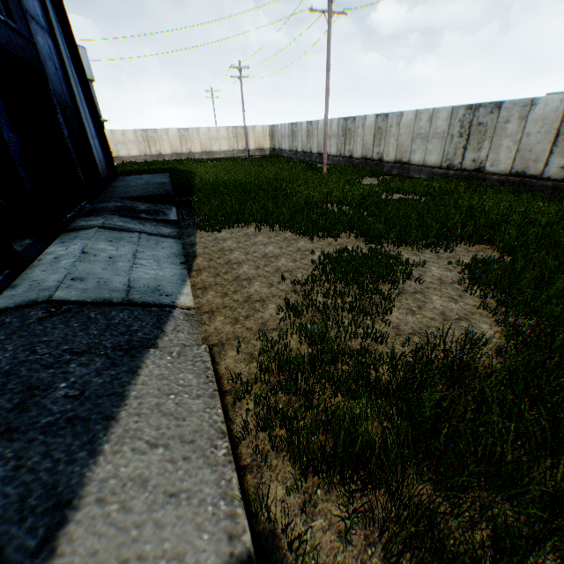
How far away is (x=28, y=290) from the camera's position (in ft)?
16.0

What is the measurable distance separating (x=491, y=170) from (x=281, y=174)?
11.9 metres

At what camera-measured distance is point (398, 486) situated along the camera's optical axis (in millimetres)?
2434

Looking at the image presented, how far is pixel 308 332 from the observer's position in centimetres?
450

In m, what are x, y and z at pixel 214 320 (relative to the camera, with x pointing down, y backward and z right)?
(0.69, -5.07, -1.21)

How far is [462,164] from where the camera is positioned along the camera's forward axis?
1438cm

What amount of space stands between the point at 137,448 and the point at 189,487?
2.09 feet

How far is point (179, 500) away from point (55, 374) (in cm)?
213

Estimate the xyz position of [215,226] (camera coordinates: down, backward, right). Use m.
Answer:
(-1.92, -9.70, -2.29)

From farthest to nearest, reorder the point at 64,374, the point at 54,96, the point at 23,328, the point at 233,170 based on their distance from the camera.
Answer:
the point at 233,170
the point at 54,96
the point at 23,328
the point at 64,374

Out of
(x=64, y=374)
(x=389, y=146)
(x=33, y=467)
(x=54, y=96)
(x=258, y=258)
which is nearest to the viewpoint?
(x=33, y=467)

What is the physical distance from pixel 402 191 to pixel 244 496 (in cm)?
1412

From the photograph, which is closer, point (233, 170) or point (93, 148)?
point (93, 148)

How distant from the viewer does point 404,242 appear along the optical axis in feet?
26.2

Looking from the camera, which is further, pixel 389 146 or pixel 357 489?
pixel 389 146

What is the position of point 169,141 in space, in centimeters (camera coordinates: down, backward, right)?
(-1751, -3512, -1400)

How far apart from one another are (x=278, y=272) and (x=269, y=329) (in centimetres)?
216

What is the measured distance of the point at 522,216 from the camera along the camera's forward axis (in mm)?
8758

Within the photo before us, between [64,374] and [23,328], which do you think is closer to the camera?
[64,374]

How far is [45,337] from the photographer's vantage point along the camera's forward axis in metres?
3.77

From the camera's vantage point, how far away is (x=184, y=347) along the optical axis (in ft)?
13.3

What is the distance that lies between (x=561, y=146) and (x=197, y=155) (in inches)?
1410

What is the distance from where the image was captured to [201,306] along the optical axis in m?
5.50
